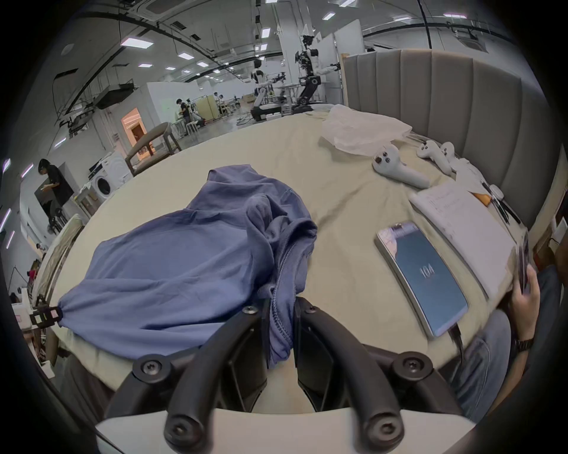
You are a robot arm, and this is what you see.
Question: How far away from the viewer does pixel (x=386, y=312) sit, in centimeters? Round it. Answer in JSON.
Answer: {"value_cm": 14}

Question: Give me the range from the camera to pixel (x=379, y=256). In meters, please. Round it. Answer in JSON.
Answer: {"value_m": 0.18}

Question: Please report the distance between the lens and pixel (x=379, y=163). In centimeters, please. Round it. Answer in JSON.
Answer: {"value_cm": 30}

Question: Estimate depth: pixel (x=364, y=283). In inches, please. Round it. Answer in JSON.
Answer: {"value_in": 7}

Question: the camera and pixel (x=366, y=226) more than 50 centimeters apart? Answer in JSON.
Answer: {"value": false}

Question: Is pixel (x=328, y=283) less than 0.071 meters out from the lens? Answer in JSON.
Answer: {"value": false}

